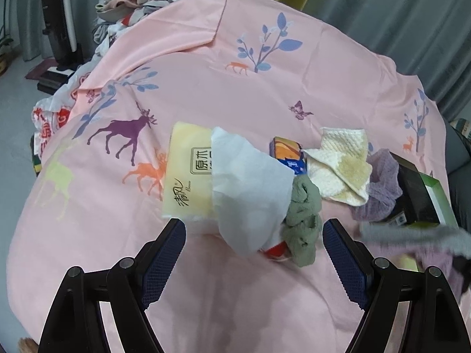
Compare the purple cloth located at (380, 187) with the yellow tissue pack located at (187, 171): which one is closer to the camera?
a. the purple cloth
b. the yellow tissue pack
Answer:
b
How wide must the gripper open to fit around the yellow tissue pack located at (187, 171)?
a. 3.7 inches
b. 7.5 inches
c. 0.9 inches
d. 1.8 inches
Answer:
d
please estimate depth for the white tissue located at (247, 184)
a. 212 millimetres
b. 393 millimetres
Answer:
a
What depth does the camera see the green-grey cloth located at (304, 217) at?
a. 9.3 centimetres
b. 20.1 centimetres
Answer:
b
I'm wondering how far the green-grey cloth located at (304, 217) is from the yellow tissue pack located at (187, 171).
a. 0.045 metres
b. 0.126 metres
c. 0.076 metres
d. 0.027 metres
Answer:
b
